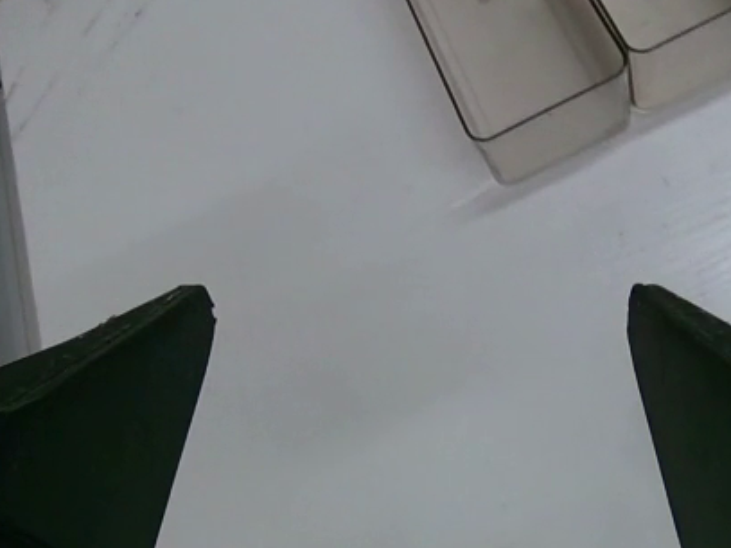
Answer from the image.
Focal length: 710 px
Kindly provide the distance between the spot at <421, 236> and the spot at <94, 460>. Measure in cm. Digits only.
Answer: 27.6
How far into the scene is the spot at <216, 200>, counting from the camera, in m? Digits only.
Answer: 0.427
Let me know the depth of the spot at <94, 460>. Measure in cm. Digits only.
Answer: 10.9
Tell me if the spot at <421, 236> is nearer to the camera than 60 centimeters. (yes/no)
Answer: yes
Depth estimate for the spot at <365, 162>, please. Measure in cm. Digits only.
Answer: 39.5
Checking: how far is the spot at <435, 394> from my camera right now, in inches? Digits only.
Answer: 13.8
